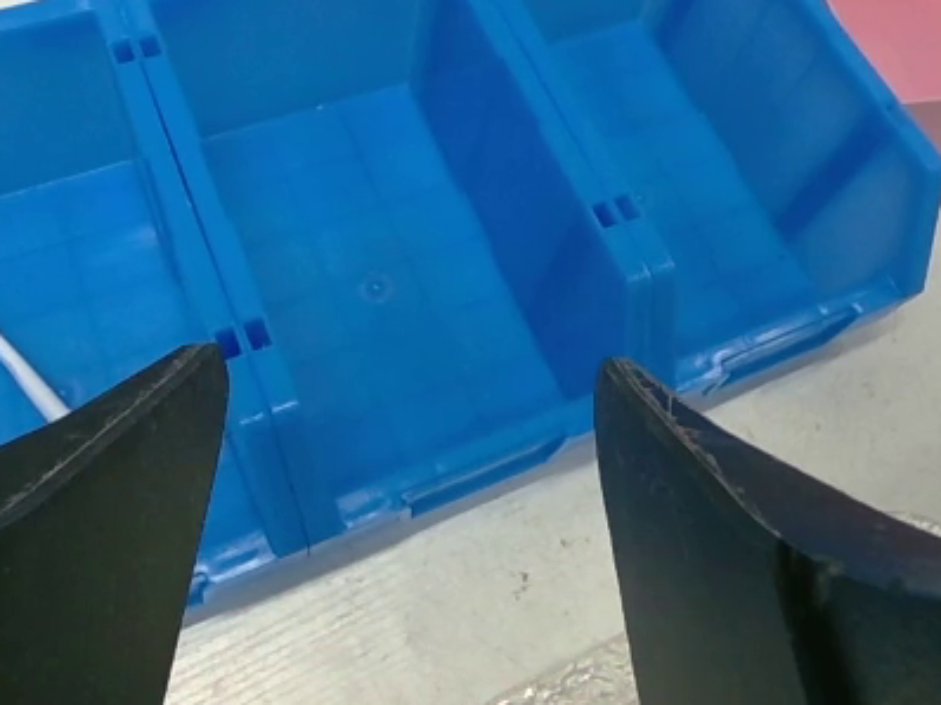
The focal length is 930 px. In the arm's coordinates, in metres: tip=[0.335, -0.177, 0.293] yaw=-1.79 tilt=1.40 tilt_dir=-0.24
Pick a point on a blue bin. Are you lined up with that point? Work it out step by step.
Blue bin: pixel (433, 277)
Going straight down, the gripper lands at: (346, 626)
Gap right in the image ≈ 0.033 m
Gap up in the image ≈ 0.164 m
Image right, in the arm's axes = (cos(yaw), sin(yaw)) = (cos(-1.79), sin(-1.79)) = (-0.217, -0.976)
Image up, in the arm's axes = (-sin(yaw), cos(yaw)) = (0.976, -0.217)
Move = gap right * image right + gap up * image up = 0.033 * (-0.217, -0.976) + 0.164 * (0.976, -0.217) = (0.153, -0.068) m
Goal = tip + move = (0.335, -0.177) + (0.153, -0.068) = (0.488, -0.245) m
Distance to move = sqrt(0.153^2 + (-0.068)^2) = 0.167 m
Lined up (within 0.02 m)? 0.167 >= 0.02, so no
